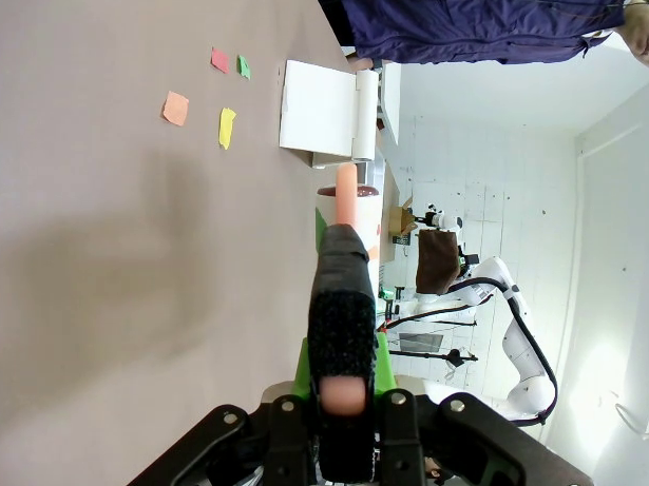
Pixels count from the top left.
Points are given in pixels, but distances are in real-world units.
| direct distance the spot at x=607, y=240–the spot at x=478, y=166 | 1.72 meters |
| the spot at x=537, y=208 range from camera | 3.85 meters |
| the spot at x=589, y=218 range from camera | 3.31 meters |
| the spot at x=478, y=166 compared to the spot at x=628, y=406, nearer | the spot at x=628, y=406 |
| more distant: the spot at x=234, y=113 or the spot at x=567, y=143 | the spot at x=567, y=143 |
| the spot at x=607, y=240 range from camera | 2.87 meters |
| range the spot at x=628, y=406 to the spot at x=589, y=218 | 2.03 meters |
